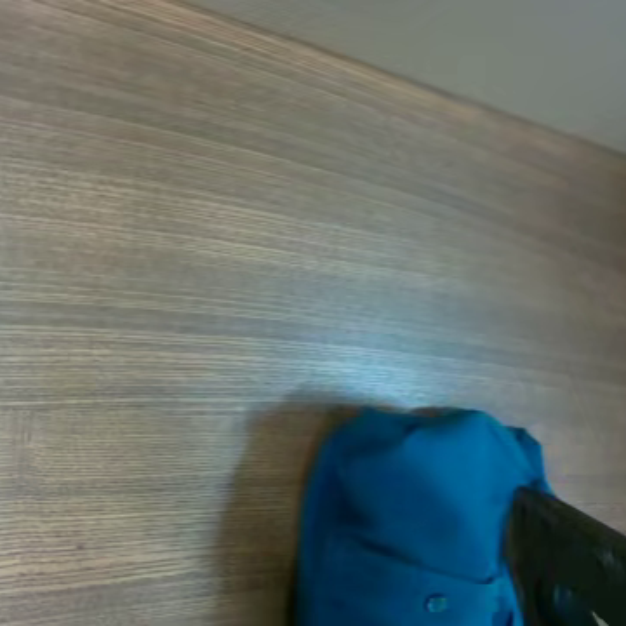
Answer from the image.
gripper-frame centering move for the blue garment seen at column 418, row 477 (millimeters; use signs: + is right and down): 119, 185
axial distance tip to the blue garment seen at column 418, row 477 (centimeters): 21.2
